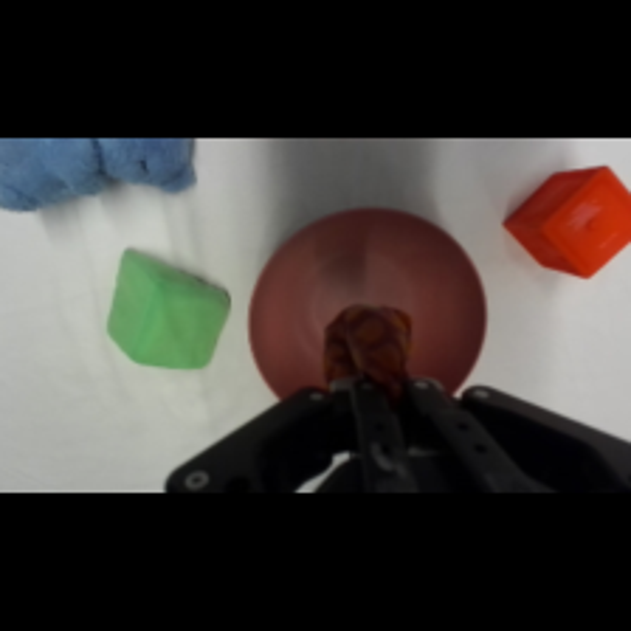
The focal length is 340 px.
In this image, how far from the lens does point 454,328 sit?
27.5 cm

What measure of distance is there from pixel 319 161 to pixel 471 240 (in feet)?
0.48

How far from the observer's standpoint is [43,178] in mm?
240

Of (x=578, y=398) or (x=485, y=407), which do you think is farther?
(x=578, y=398)

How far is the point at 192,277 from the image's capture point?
0.30 meters

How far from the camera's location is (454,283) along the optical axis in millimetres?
262

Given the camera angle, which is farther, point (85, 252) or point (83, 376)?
point (83, 376)

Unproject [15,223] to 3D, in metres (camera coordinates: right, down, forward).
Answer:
(-0.263, -0.084, 0.297)

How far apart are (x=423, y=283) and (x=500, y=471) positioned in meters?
0.23

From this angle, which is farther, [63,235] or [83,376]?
[83,376]

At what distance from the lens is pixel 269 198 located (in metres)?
0.29

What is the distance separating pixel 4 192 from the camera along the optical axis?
0.24 meters

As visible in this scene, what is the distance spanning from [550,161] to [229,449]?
0.33 m

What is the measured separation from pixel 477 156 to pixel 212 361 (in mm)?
293

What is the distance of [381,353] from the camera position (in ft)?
0.41

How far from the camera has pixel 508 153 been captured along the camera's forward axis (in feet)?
0.90

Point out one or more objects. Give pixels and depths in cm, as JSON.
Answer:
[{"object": "green cube", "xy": [167, 308], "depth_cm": 27.0}, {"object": "red ball", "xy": [370, 339], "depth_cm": 13.1}, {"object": "bowl", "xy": [316, 283], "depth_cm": 29.6}]

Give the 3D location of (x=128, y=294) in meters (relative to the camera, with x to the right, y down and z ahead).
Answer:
(-0.157, -0.021, 0.284)
